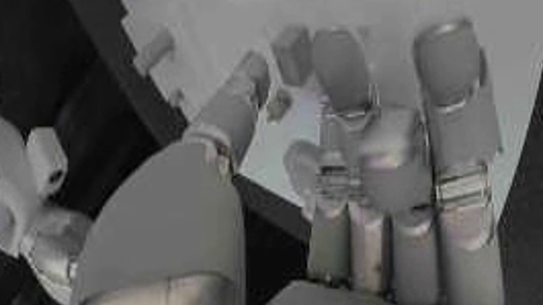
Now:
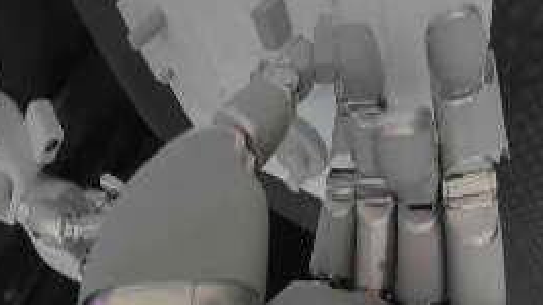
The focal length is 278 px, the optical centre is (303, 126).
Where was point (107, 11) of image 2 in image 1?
[112, 28]
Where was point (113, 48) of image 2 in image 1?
[119, 65]
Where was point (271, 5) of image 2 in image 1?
[295, 36]
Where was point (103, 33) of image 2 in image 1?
[109, 49]
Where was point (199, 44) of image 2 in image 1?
[211, 69]
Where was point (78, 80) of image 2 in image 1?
[85, 93]
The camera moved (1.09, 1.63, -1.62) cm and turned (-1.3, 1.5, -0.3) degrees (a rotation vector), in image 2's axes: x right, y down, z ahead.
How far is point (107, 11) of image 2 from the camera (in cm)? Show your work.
In image 1: (112, 28)
Lens distortion: too large to triangulate
Depth ≈ 38.1 cm
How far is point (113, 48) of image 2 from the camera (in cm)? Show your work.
In image 1: (119, 65)
Lens distortion: too large to triangulate
Depth ≈ 48.2 cm
